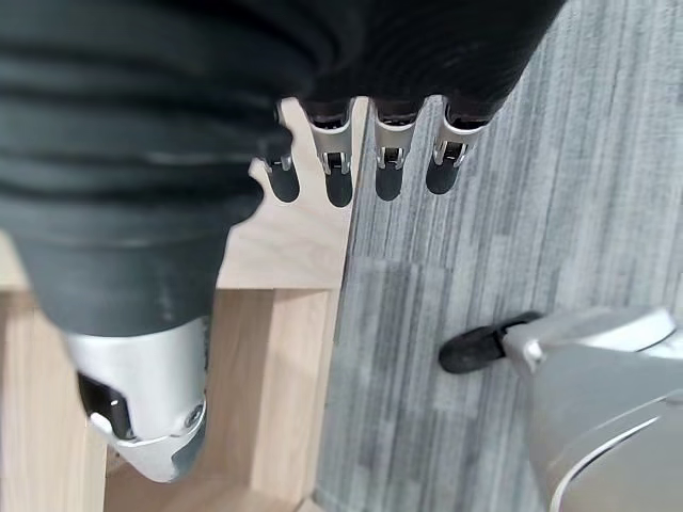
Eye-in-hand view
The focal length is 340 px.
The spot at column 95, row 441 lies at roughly 18.4 centimeters from the camera.
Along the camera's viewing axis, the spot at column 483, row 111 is 10.1 centimeters out.
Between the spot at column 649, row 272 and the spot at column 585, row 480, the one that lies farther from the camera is the spot at column 649, row 272.
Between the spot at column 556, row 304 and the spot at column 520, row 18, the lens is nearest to the spot at column 520, row 18.
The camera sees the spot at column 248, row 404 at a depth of 51.0 centimeters.
